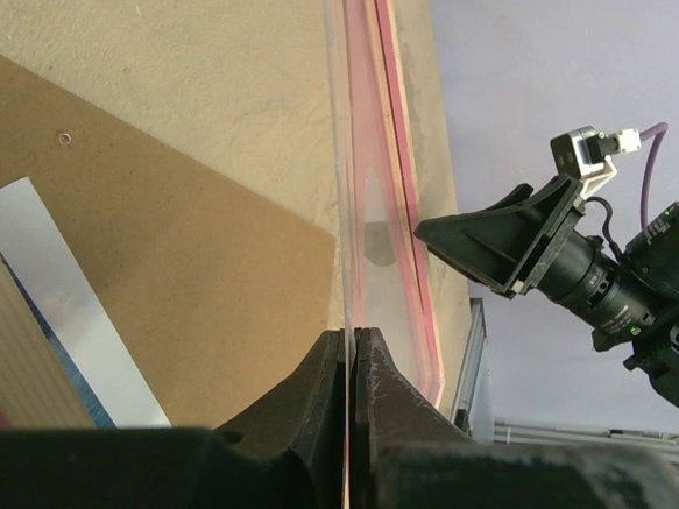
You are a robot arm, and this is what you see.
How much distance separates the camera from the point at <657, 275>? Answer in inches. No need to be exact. Close to 14 in.
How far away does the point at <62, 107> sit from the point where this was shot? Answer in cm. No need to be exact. Maybe 14 cm.
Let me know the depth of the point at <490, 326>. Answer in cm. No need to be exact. I'd say 80 cm.
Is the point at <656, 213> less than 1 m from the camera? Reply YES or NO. YES.
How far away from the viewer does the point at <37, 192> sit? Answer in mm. It's 139 mm away.
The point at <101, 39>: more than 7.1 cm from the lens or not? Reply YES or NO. YES.
